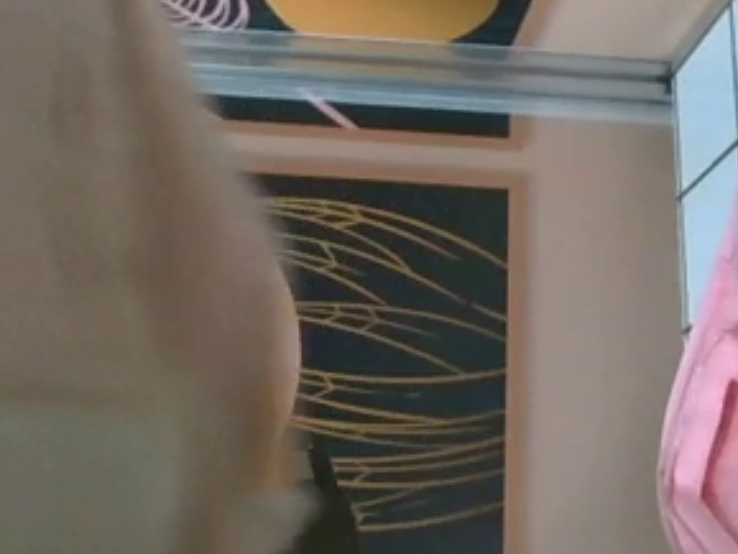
How far away from the viewer does the surface at (455, 34) sit?
Approximately 817 millimeters
Estimate depth: the surface at (476, 208).
Approximately 828 millimeters
Please tell me the depth of the surface at (422, 238) as seen from the camera.
Approximately 819 millimeters
